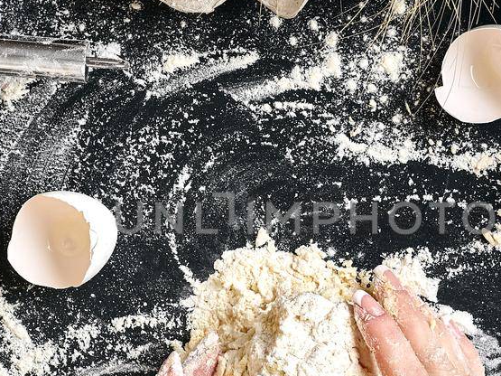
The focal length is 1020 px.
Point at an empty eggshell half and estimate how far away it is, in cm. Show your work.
Pixel: (61, 239)
Opposite edges: (9, 258), (114, 219)
Size in pixels = √((114 − 9)² + (258 − 219)²) = 112 px
Actual size ≈ 5.1 cm
Distance from the camera = focal length × actual size ÷ size in pixels = 1020 × 5.1 ÷ 112 = 46.4 cm
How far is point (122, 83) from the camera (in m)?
0.480
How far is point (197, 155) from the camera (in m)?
0.483
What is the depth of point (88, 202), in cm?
46.0
